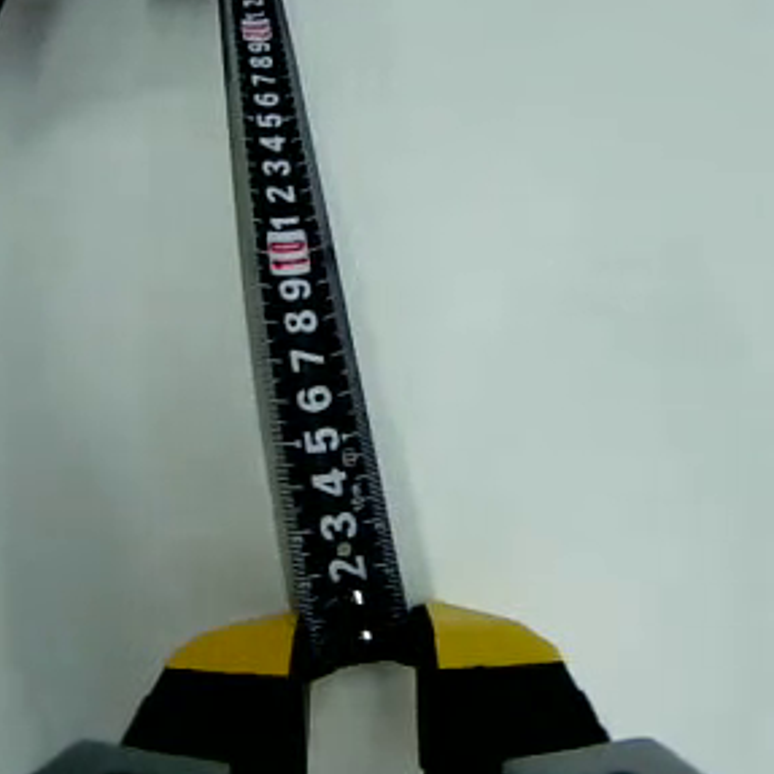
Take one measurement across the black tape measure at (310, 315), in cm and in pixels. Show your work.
Physical span ≈ 2.3 cm
Endpoints: (253, 327), (342, 309)
Span in the image = √((342 - 253)² + (327 - 309)²) = 91 px
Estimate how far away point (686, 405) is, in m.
0.14
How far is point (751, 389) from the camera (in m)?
0.14
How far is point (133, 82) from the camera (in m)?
0.19
